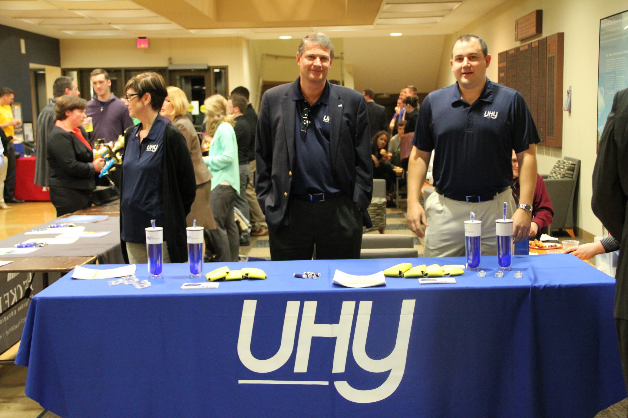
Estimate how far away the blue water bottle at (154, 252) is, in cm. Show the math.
Edges: (154, 219), (154, 278)
Real size ≈ 23.8 cm
Apparent size = 278 - 219 = 59 px
Focal length ≈ 580 px
Distance = focal length × real size / apparent size = 580 × 23.8 / 59 = 234.0 cm
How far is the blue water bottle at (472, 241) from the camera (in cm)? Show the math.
Edges: (472, 211), (472, 270)
Real size ≈ 23.5 cm
Apparent size = 270 - 211 = 59 px
Distance = focal length × real size / apparent size = 580 × 23.5 / 59 = 231.0 cm
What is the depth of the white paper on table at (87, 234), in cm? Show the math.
Edges: (59, 234), (108, 233)
Real size ≈ 30.2 cm
Apparent size = √((108 - 59)² + (234 - 233)²) = 49 px
Distance = focal length × real size / apparent size = 580 × 30.2 / 49 = 357.5 cm
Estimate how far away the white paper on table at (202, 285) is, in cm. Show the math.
Edges: (181, 286), (218, 285)
Real size ≈ 14.2 cm
Apparent size = √((218 - 181)² + (286 - 285)²) = 37 px
Distance = focal length × real size / apparent size = 580 × 14.2 / 37 = 222.6 cm
